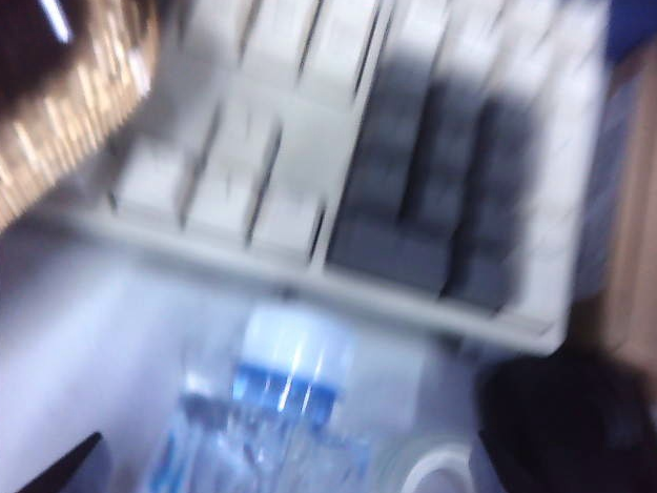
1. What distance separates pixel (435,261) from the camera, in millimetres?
148 millimetres
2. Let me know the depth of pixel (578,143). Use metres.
0.164 metres
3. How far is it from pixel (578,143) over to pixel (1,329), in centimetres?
19.3 centimetres
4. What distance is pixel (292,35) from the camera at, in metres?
0.149 metres
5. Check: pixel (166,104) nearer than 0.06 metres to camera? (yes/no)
No
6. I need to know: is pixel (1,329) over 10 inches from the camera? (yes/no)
No
